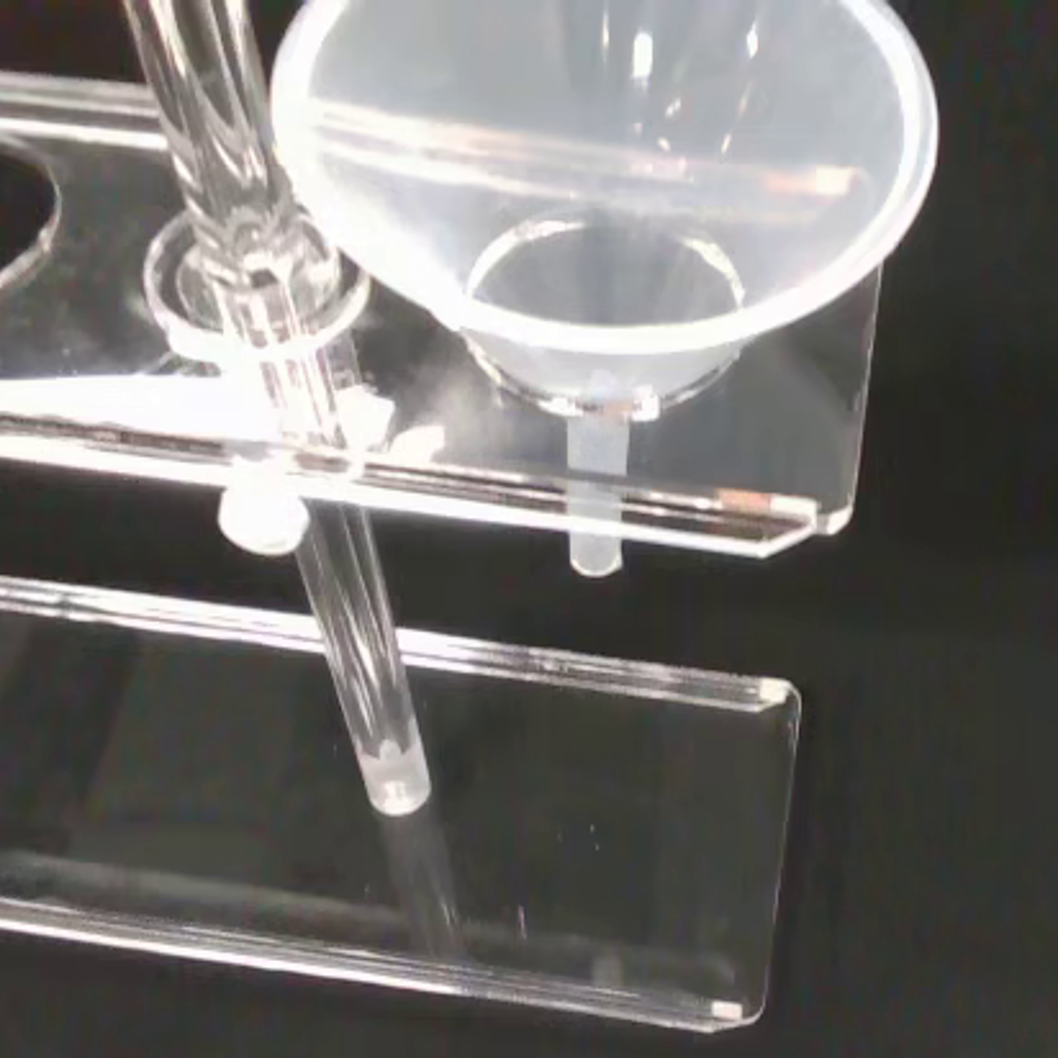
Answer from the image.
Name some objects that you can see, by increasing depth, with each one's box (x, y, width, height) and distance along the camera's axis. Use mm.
- clear glass tube: [123, 0, 308, 817], 251 mm
- translucent plastic funnel: [272, 0, 665, 411], 255 mm

